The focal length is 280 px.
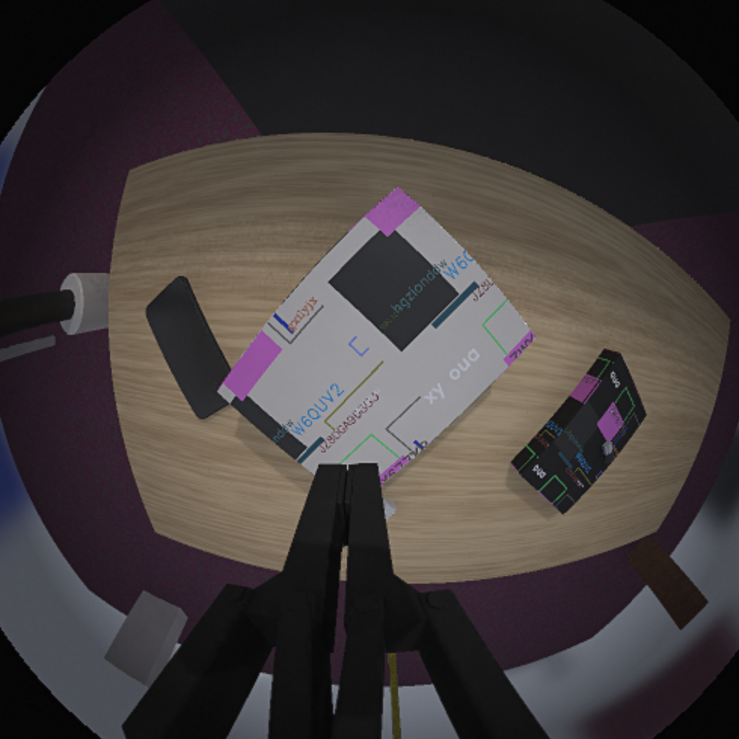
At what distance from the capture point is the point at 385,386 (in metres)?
0.195

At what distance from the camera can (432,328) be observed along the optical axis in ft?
0.609

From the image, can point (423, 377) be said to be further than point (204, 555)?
No

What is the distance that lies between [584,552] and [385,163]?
70.1cm

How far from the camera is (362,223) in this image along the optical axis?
0.170 meters

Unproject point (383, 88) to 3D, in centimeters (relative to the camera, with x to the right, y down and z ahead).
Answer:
(2.3, -56.7, 35.6)

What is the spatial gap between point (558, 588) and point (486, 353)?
2.569 meters

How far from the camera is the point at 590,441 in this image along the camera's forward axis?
25.2 cm

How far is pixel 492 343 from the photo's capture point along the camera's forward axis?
0.187 m

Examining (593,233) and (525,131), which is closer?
(593,233)

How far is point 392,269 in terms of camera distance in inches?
6.96

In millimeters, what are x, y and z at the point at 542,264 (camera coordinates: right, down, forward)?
(179, -112, 238)

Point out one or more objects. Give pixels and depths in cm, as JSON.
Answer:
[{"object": "box", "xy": [377, 346], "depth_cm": 18.9}, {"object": "book", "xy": [582, 433], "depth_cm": 25.0}, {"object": "plug", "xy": [608, 451], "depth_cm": 24.4}, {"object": "phone", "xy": [189, 347], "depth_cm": 25.2}]

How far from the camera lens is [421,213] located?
0.550 feet

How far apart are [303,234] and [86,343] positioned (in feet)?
5.323

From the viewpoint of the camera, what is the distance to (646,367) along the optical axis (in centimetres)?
26.0

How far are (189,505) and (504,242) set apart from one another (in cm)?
51.7

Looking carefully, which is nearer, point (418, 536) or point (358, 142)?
point (358, 142)
